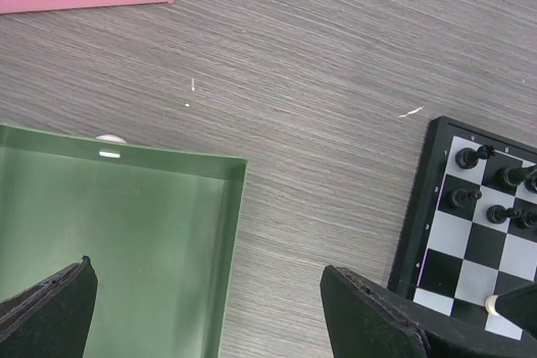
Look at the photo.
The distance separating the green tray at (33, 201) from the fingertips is 0.207 metres.
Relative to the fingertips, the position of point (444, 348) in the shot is lower.
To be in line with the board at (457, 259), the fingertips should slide 0.194 metres right.
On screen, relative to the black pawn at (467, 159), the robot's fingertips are lower.
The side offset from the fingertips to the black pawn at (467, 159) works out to 0.203 metres right.
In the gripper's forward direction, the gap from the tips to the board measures 0.100 metres.
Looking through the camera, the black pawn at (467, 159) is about 0.318 metres away.
